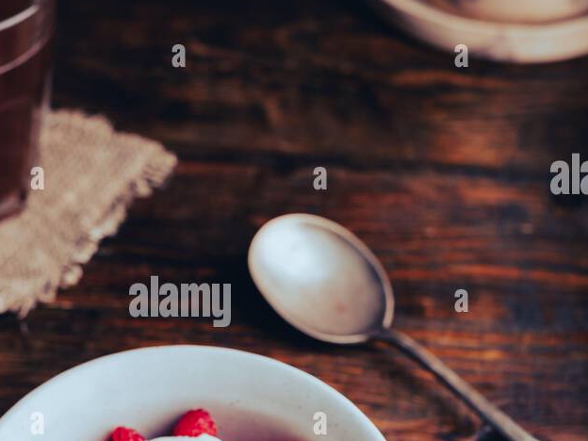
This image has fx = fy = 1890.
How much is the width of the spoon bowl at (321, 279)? 36 mm
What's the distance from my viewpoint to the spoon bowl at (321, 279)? 629 mm
